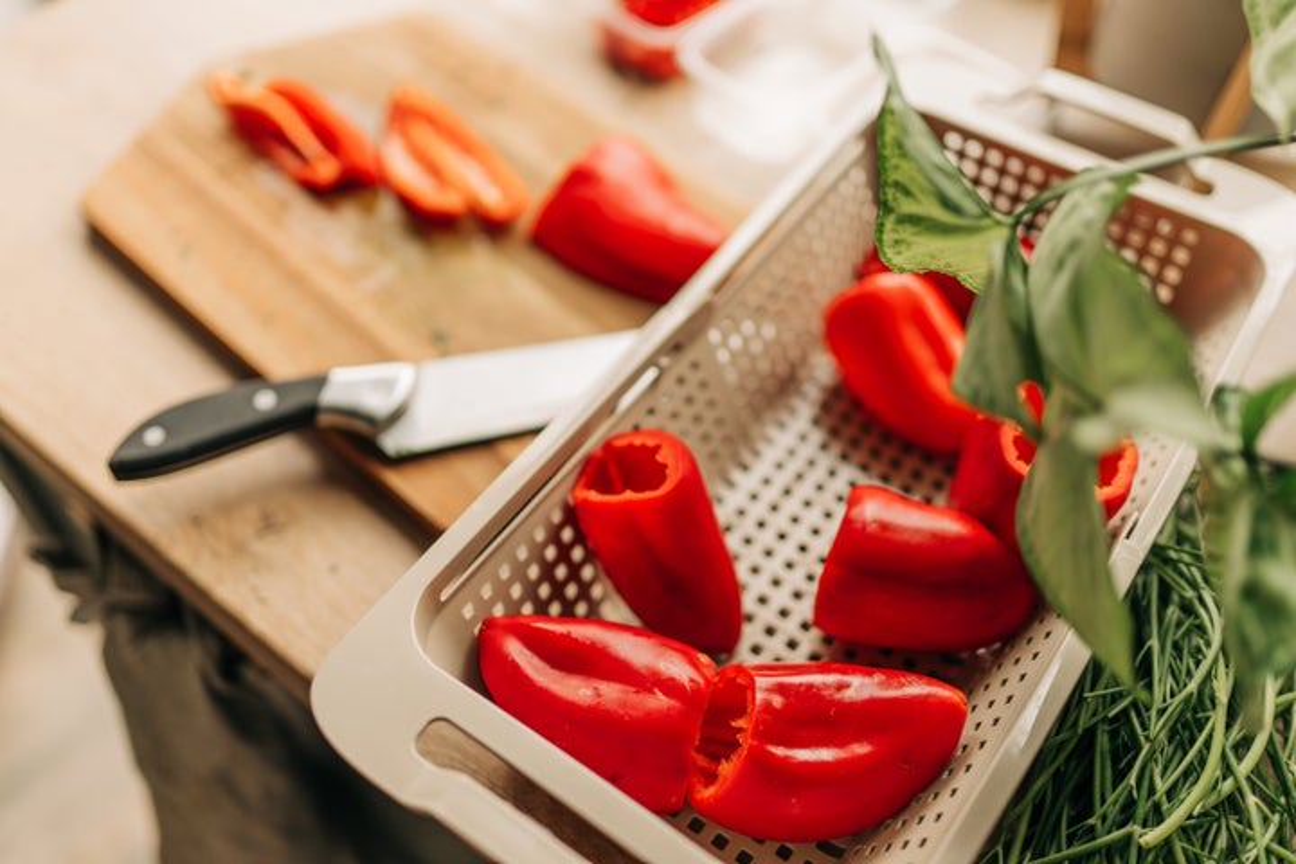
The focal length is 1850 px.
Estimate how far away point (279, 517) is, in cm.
79.0
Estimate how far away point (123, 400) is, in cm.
82.4
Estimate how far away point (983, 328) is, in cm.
50.8
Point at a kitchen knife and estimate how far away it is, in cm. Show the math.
Location: (382, 405)
Edges: (108, 459), (623, 351)
Size in the image = √((623 - 108)² + (459 - 351)²) = 526 px
Physical size ≈ 22.3 cm
Depth = focal length · physical size / size in the image = 1850 · 22.3 / 526 = 78.4 cm
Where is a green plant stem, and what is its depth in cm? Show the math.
Location: (1147, 166)
Edges: (1014, 216), (1284, 137)
Size in the image = √((1284 - 1014)² + (216 - 137)²) = 281 px
Physical size ≈ 8.1 cm
Depth = focal length · physical size / size in the image = 1850 · 8.1 / 281 = 53.3 cm
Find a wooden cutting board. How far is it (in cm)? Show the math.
Location: (359, 238)
Edges: (99, 179), (650, 308)
Size in the image = √((650 - 99)² + (308 - 179)²) = 566 px
Physical size ≈ 26.8 cm
Depth = focal length · physical size / size in the image = 1850 · 26.8 / 566 = 87.6 cm
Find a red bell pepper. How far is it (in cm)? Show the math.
Location: (821, 746)
Edges: (695, 771), (965, 720)
Size in the image = √((965 - 695)² + (771 - 720)²) = 275 px
Physical size ≈ 9.6 cm
Depth = focal length · physical size / size in the image = 1850 · 9.6 / 275 = 64.6 cm
